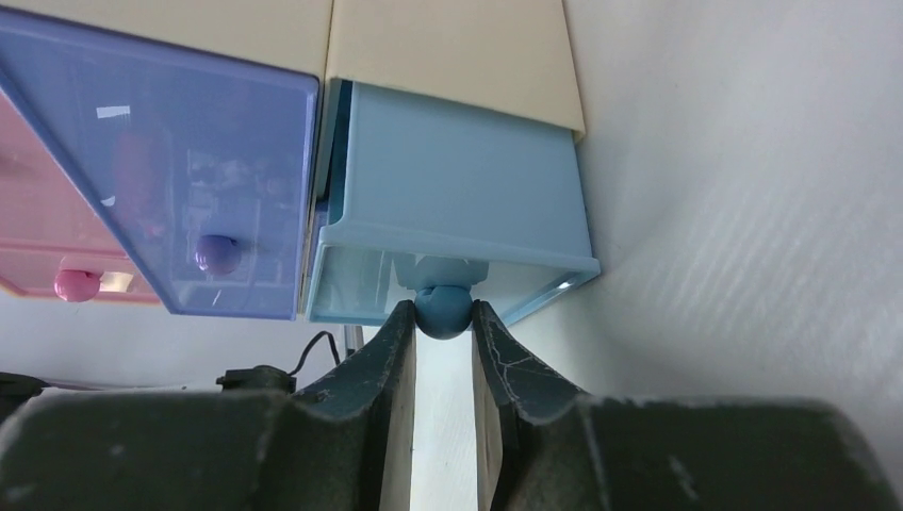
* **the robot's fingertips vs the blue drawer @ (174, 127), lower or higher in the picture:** lower
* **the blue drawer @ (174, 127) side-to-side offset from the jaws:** left 0.077 m
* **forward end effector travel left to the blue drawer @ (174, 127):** 0.030 m
